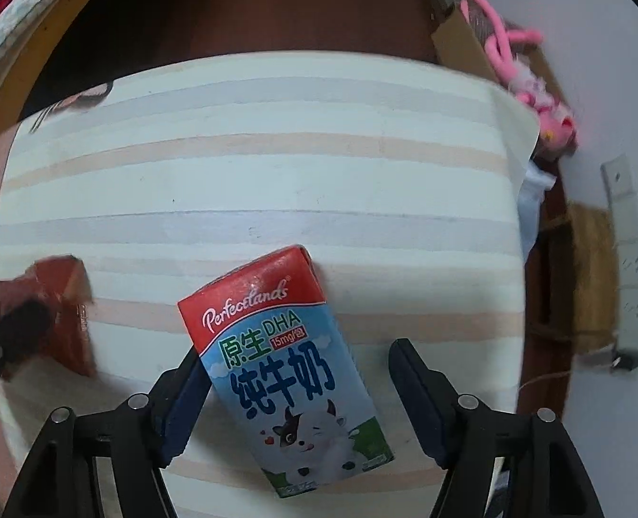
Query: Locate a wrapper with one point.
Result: x=66, y=314
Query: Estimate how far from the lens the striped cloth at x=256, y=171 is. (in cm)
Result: About 14.0 cm.
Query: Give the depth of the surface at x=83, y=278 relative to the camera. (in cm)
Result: 12.8 cm.
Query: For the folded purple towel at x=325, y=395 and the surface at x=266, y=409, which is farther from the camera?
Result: The camera can't see the folded purple towel from here.
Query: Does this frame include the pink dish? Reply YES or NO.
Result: NO.
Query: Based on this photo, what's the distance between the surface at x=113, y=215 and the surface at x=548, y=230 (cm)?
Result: Approximately 66.5 cm.
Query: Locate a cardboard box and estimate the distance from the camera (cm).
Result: x=456, y=39, 49.4 cm
